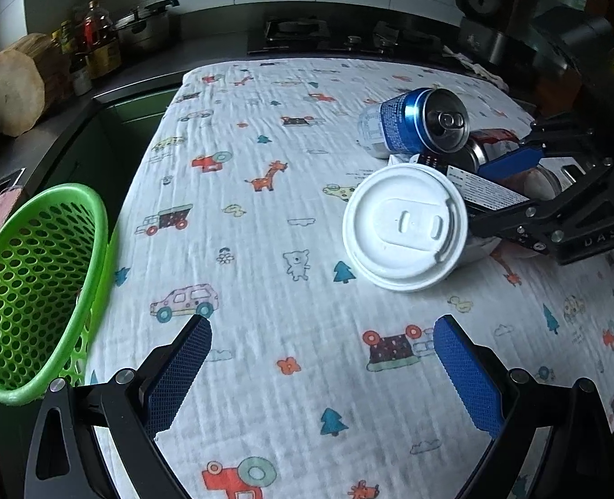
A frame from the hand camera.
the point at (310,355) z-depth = 0.169 metres
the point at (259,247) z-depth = 0.217 metres
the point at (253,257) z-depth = 0.211 metres
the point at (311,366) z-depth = 0.165 metres
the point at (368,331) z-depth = 0.178 metres
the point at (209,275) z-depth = 0.200 metres
